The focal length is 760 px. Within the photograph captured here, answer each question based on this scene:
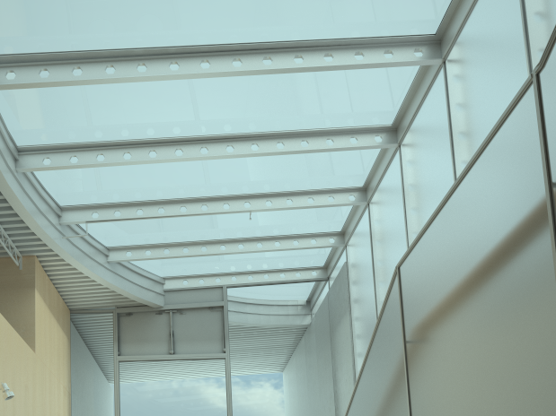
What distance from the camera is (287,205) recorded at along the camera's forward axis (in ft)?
36.7

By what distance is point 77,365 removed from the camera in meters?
13.3

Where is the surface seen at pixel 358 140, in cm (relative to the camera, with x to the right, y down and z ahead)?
(97, -77, 975)

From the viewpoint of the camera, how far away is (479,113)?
283 inches

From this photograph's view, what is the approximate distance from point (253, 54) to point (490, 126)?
2.45m

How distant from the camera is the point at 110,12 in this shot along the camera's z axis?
7.27 m

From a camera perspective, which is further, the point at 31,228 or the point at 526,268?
the point at 31,228

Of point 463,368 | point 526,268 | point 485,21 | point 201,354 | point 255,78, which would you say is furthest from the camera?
point 201,354

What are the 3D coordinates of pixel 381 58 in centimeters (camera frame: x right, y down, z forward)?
(101, -139, 816)

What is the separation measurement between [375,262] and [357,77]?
3.00 m

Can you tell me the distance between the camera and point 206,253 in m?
12.6

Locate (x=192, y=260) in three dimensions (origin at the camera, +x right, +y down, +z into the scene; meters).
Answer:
(-1.47, 0.90, 13.40)

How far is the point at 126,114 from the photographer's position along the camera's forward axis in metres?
8.82

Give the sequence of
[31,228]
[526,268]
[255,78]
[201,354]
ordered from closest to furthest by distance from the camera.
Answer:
1. [526,268]
2. [255,78]
3. [31,228]
4. [201,354]

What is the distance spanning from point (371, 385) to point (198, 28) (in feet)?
14.6

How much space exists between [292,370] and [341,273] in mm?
2074

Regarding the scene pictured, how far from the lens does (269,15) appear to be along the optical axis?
24.9 feet

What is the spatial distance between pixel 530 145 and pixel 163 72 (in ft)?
19.3

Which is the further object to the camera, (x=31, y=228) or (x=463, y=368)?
(x=31, y=228)

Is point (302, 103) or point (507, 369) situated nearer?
point (507, 369)

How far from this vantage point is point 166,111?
8.88 metres

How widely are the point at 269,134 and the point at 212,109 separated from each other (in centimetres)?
91

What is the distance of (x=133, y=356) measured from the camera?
13434mm
